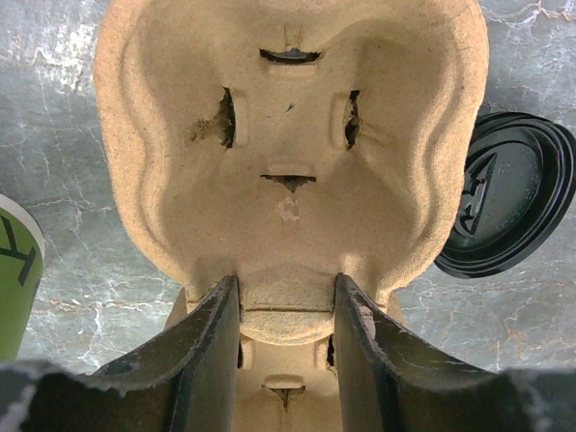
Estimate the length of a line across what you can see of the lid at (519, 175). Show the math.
Real size ≈ 9.1 cm
Endpoints: (490, 274), (537, 117)
Apparent size = √((537 - 490)² + (274 - 117)²) = 164 px
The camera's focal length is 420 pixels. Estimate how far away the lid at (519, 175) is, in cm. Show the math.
Depth = focal length × real size / apparent size = 420 × 9.1 / 164 = 23.3 cm
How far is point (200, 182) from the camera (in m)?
0.14
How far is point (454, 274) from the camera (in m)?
0.24
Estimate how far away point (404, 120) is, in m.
0.12
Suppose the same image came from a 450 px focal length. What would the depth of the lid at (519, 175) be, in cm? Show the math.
Depth = focal length × real size / apparent size = 450 × 9.1 / 164 = 25.0 cm
